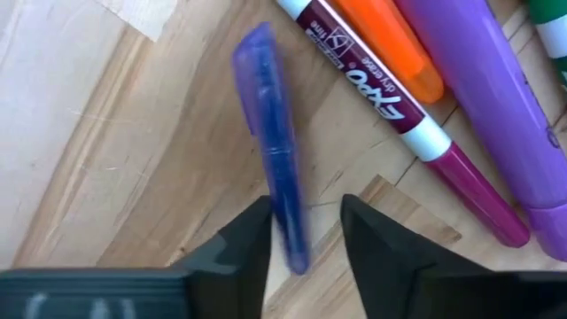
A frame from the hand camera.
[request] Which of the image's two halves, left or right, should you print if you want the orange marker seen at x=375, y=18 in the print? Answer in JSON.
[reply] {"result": "right"}
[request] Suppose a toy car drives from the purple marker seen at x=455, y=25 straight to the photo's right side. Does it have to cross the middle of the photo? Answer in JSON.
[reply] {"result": "no"}
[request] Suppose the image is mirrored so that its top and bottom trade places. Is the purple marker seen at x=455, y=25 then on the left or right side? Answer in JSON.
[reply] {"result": "right"}
